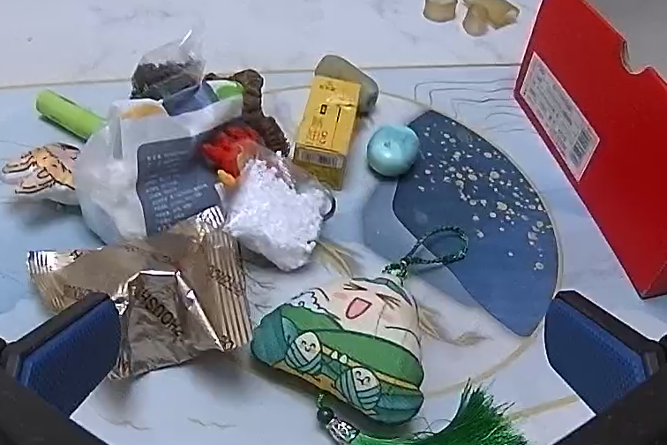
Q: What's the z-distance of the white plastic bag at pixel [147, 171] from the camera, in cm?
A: approximately 32.2 cm
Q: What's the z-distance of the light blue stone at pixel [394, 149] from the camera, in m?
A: approximately 0.401 m
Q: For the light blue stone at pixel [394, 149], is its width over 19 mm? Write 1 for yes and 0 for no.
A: 1
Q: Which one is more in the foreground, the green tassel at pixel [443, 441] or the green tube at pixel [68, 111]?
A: the green tassel
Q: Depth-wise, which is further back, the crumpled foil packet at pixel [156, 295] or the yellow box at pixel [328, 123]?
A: the yellow box
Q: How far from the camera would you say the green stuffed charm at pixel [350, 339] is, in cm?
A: approximately 27.1 cm
